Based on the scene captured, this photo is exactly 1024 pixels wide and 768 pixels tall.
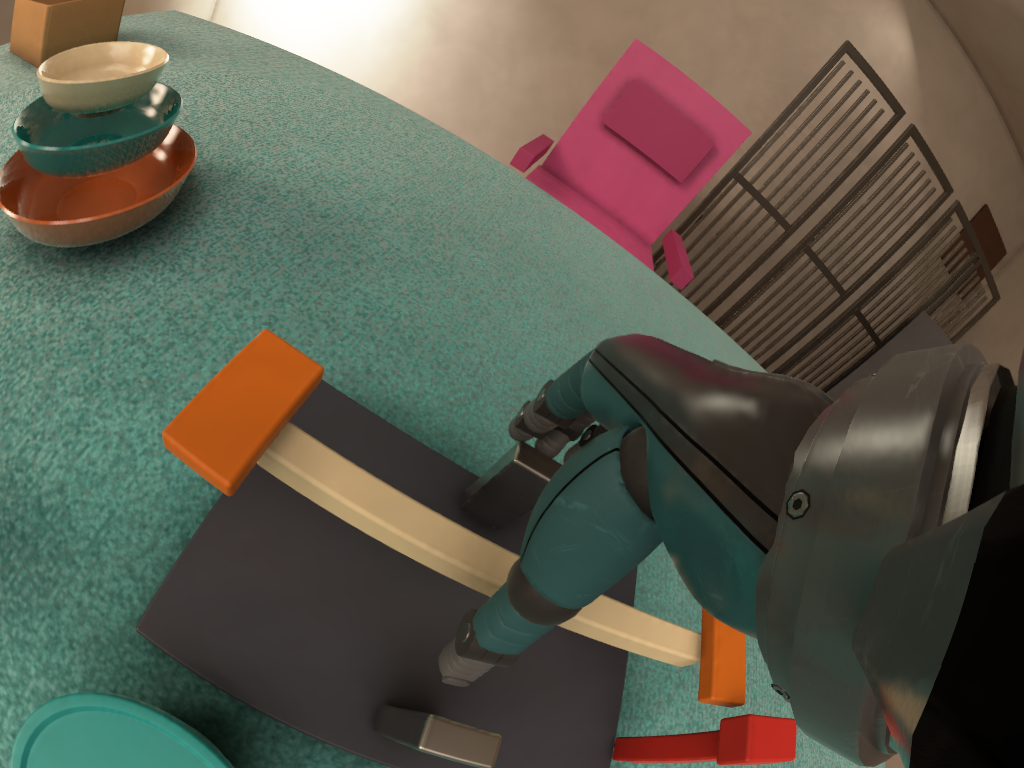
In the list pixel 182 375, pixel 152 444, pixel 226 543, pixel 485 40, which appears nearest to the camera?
pixel 226 543

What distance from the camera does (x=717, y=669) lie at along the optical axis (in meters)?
0.16

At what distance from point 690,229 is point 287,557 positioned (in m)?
2.13

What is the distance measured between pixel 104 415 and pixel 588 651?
0.32 meters

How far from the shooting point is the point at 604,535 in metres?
0.09

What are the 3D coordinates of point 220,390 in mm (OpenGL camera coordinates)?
(-97, -2, -121)

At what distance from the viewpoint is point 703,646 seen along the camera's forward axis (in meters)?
0.17

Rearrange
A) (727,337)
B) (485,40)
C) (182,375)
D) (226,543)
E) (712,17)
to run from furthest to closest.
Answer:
(485,40) → (712,17) → (727,337) → (182,375) → (226,543)

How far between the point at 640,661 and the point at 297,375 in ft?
0.98

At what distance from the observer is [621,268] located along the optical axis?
2.313 feet

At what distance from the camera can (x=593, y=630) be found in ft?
0.52

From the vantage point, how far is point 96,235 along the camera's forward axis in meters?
0.19

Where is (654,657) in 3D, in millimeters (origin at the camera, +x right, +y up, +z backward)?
(68, -131, -171)

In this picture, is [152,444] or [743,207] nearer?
[152,444]

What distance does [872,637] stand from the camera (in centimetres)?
2.0

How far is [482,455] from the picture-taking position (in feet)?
1.03

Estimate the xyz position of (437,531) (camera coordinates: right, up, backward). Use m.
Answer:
(-0.027, -0.053, -0.147)

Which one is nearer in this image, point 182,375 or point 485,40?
point 182,375

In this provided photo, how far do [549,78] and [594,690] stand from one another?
2685mm

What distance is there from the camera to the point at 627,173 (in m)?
1.41

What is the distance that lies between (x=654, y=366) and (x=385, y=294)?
0.31 meters

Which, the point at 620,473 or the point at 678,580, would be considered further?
the point at 678,580

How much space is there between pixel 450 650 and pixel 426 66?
2906 millimetres
